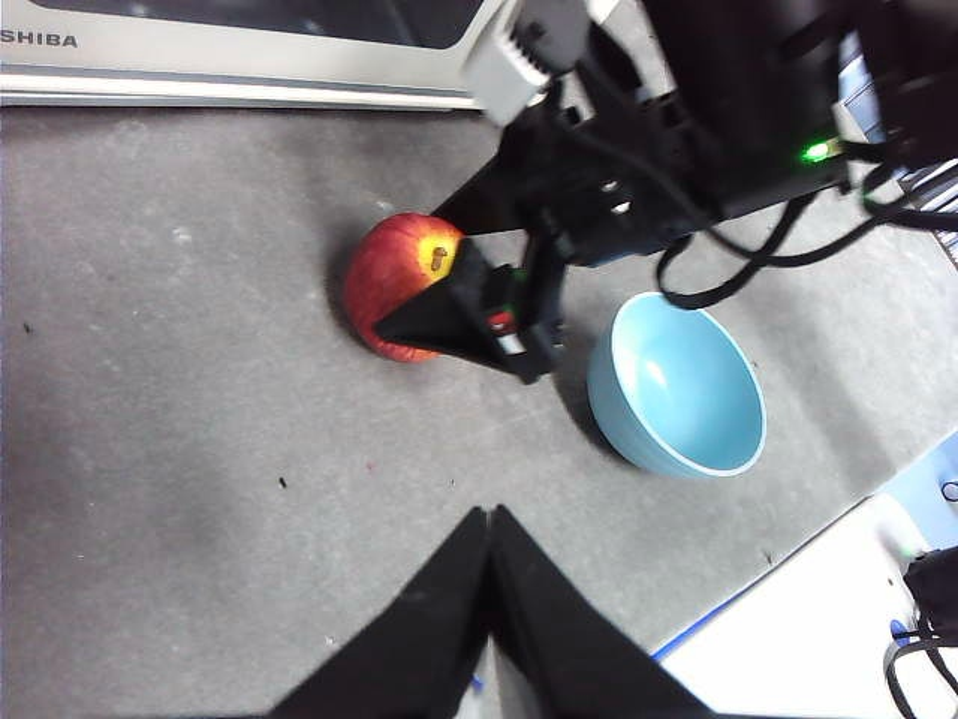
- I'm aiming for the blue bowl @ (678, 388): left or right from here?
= right
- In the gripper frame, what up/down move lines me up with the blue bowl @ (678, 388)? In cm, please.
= 11.1 down
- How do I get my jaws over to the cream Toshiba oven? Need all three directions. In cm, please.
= 13.8 to the left, 8.9 up, 28.0 forward
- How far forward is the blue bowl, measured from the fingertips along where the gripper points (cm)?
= 32.7
